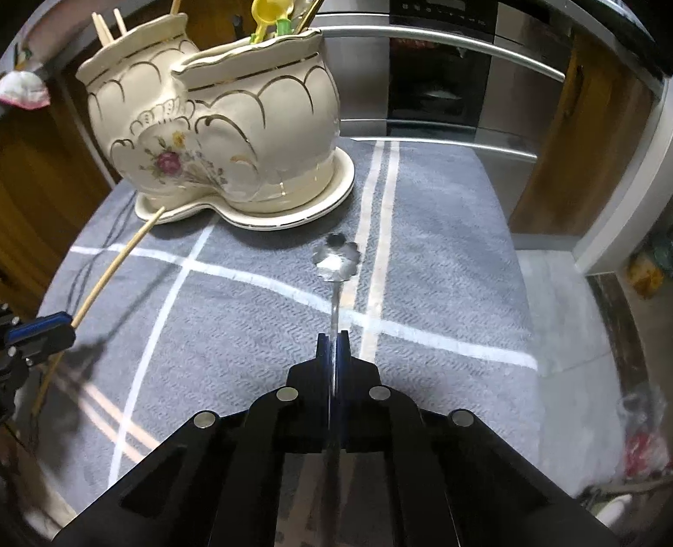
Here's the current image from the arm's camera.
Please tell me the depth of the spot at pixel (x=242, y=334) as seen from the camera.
13.5 centimeters.

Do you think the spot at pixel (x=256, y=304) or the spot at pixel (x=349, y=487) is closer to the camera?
The spot at pixel (x=349, y=487).

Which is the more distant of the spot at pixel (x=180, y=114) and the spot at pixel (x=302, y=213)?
The spot at pixel (x=302, y=213).

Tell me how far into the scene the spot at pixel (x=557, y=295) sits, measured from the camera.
66.8 centimeters.

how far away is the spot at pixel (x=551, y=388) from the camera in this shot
51.1 centimeters.

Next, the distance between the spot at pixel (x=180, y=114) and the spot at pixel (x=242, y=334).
12.2 centimeters.

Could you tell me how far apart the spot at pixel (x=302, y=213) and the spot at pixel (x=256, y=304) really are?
5.9 centimeters.

